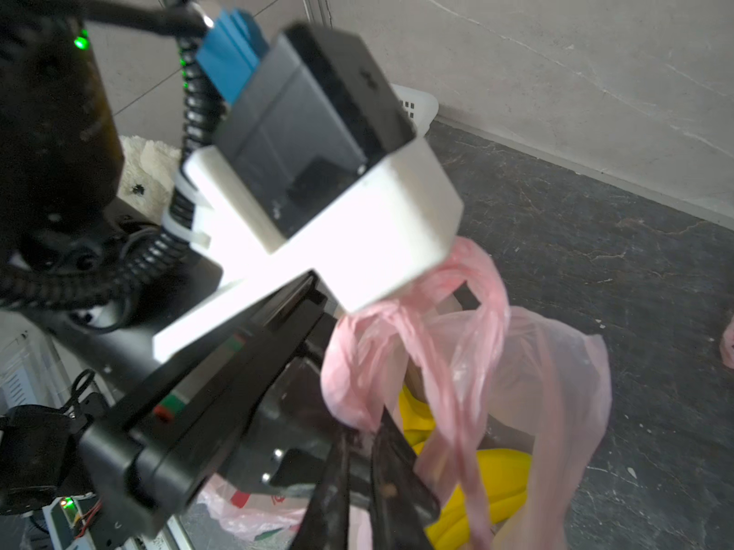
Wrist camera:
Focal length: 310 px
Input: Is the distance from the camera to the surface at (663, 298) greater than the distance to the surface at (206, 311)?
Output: Yes.
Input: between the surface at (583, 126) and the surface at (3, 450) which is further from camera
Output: The surface at (583, 126).
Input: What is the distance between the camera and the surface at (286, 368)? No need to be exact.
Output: Roughly 10 centimeters.
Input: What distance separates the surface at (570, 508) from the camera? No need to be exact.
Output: Roughly 31 centimeters.
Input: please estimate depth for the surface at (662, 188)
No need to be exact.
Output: Roughly 45 centimeters.
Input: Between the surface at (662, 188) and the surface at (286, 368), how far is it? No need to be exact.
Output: Roughly 59 centimeters.
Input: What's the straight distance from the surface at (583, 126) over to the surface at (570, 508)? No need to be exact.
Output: Roughly 48 centimeters.
